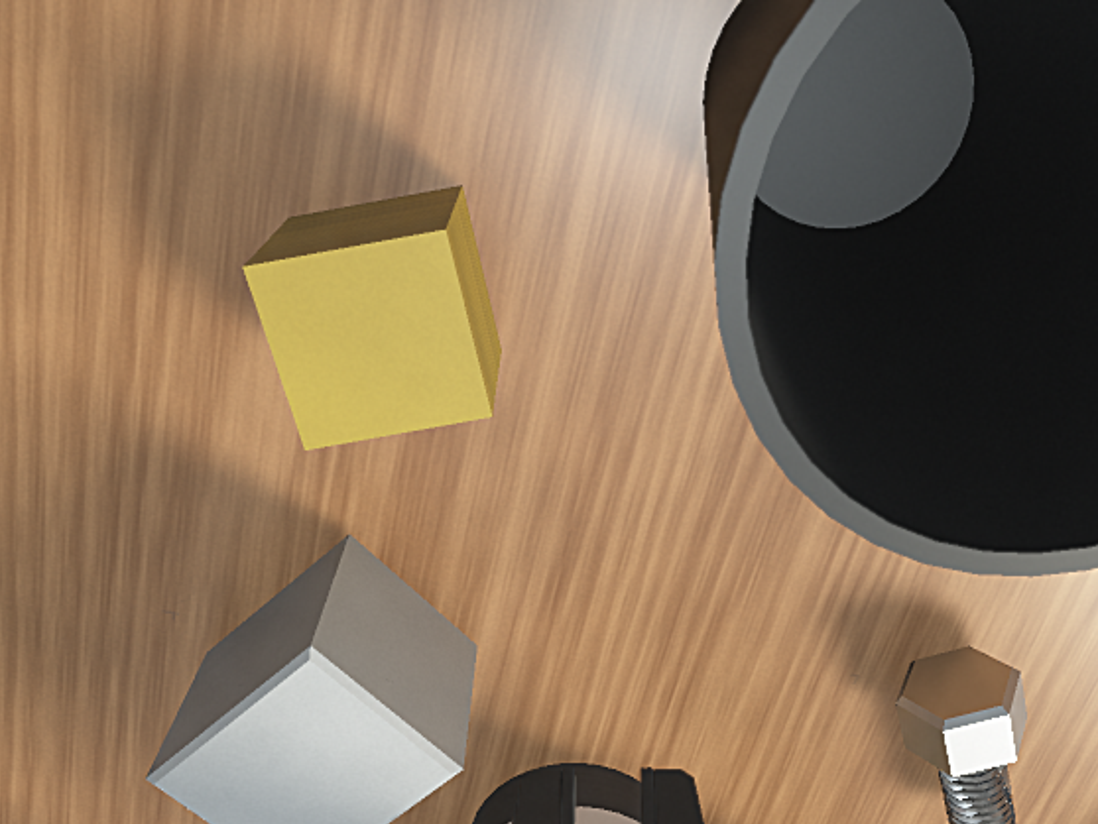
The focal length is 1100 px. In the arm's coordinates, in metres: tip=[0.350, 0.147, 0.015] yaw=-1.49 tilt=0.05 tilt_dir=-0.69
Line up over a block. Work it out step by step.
Block: pixel (378, 317)
Spot straight below the gripper: (587, 411)
Gap right in the image ≈ -0.036 m
Gap up in the image ≈ 0.031 m
Image right, in the arm's axes = (cos(yaw), sin(yaw)) = (cos(-1.49), sin(-1.49)) = (0.081, -0.997)
Image up, in the arm's axes = (-sin(yaw), cos(yaw)) = (0.997, 0.081)
Move = gap right · image right + gap up · image up = -0.036 · (0.081, -0.997) + 0.031 · (0.997, 0.081) = (0.028, 0.038) m
Goal = tip + move = (0.350, 0.147) + (0.028, 0.038) = (0.378, 0.185) m
Length of the move = √(0.028² + 0.038²) = 0.047 m
Lined up to begin with (within 0.02 m)? 0.047 ≥ 0.02, so no
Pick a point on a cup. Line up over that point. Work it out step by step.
Cup: pixel (1071, 254)
Spot straight below the gripper: (587, 411)
Gap right in the image ≈ 0.070 m
Gap up in the image ≈ 0.047 m
Image right, in the arm's axes = (cos(yaw), sin(yaw)) = (cos(-1.49), sin(-1.49)) = (0.081, -0.997)
Image up, in the arm's axes = (-sin(yaw), cos(yaw)) = (0.997, 0.081)
Move = gap right · image right + gap up · image up = 0.070 · (0.081, -0.997) + 0.047 · (0.997, 0.081) = (0.053, -0.066) m
Goal = tip + move = (0.350, 0.147) + (0.053, -0.066) = (0.403, 0.081) m
Length of the move = √(0.053² + (-0.066)²) = 0.085 m
Lined up to begin with (within 0.02 m)? 0.085 ≥ 0.02, so no
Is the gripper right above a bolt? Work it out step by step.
Bolt: pixel (969, 742)
Spot straight below the gripper: (587, 411)
Gap right in the image ≈ 0.082 m
Gap up in the image ≈ -0.069 m
Image right, in the arm's axes = (cos(yaw), sin(yaw)) = (cos(-1.49), sin(-1.49)) = (0.081, -0.997)
Image up, in the arm's axes = (-sin(yaw), cos(yaw)) = (0.997, 0.081)
Move = gap right · image right + gap up · image up = 0.082 · (0.081, -0.997) + (-0.069) · (0.997, 0.081) = (-0.062, -0.087) m
Goal = tip + move = (0.350, 0.147) + (-0.062, -0.087) = (0.288, 0.060) m
Length of the move = √((-0.062)² + (-0.087)²) = 0.107 m
Lined up (within 0.02 m)? 0.107 ≥ 0.02, so no
